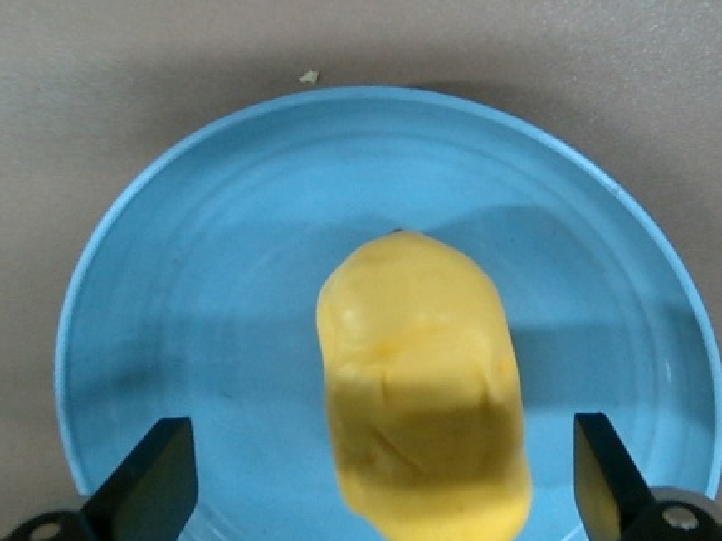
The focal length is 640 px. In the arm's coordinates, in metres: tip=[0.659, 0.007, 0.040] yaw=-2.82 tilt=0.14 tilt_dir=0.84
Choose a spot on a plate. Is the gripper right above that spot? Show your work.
Plate: pixel (188, 321)
Where the gripper would land: (384, 428)
Gap right in the image ≈ -0.071 m
Gap up in the image ≈ 0.013 m
Image right, in the arm's axes = (cos(yaw), sin(yaw)) = (cos(-2.82), sin(-2.82)) = (-0.949, -0.316)
Image up, in the arm's axes = (-sin(yaw), cos(yaw)) = (0.316, -0.949)
Move = gap right × image right + gap up × image up = -0.071 × (-0.949, -0.316) + 0.013 × (0.316, -0.949) = (0.071, 0.010) m
Goal = tip + move = (0.659, 0.007) + (0.071, 0.010) = (0.730, 0.017) m
Distance to move = √(0.071² + 0.010²) = 0.072 m
Lined up (within 0.02 m)? 0.072 ≥ 0.02, so no
